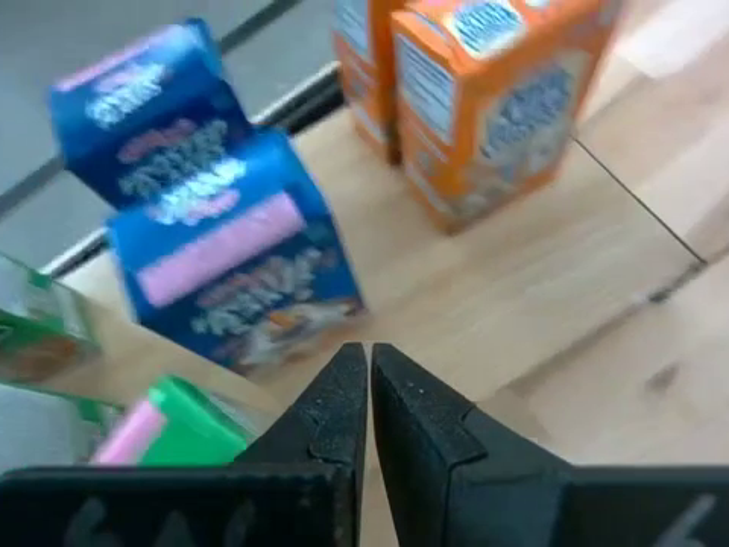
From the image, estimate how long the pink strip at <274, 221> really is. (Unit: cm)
5.5
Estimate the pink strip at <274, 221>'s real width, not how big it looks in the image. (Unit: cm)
1.3
